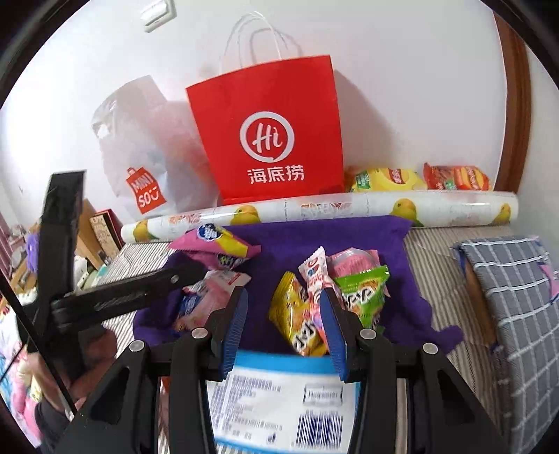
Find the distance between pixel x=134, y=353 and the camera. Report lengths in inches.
2
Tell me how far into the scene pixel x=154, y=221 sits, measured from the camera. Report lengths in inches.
15
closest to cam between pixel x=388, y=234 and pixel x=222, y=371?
pixel x=222, y=371
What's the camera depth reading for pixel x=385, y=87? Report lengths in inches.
12
